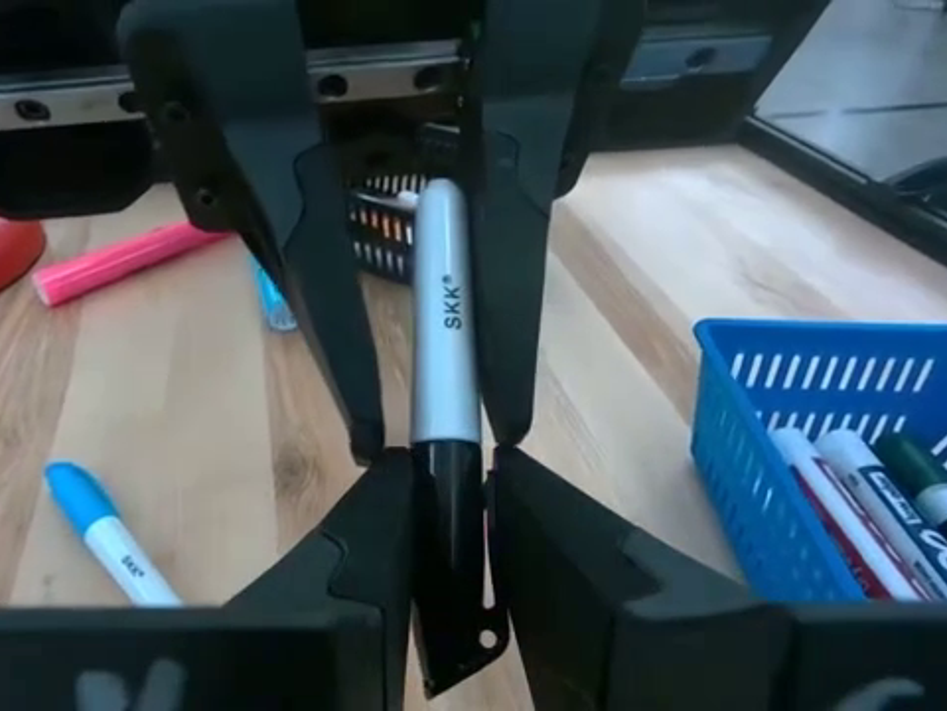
* **the grey marker located at [442, 316] lateral offset from the gripper axis:** left: 0.2 cm
* **Vertical end effector aim correction toward the grey marker located at [442, 316] (wrist cam):** up
* **fingertip advance needed to reach the grey marker located at [442, 316]:** 0.9 cm
